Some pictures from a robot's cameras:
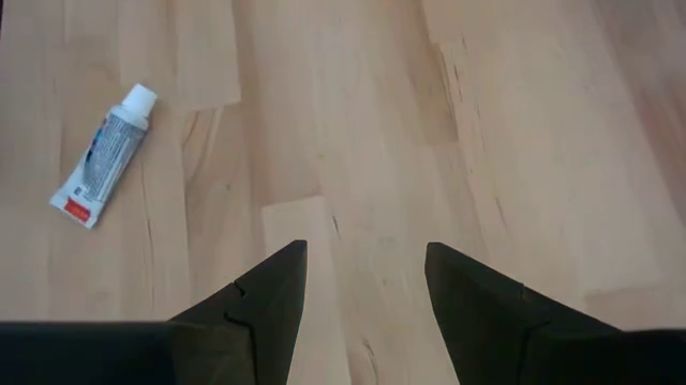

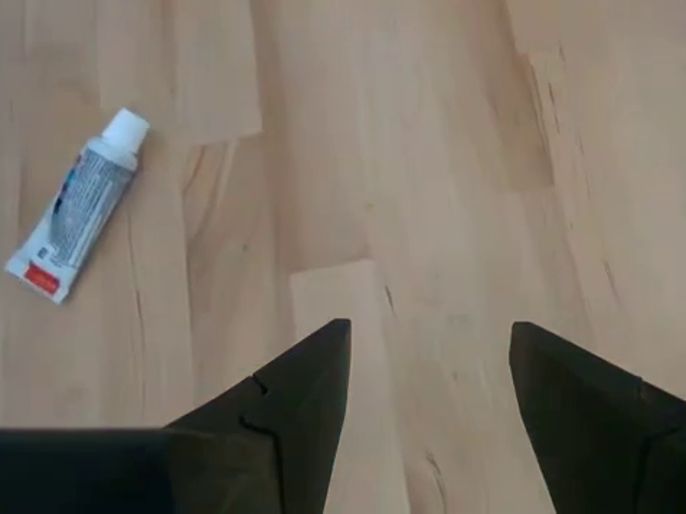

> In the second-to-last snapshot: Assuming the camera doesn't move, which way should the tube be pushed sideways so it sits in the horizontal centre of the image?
right
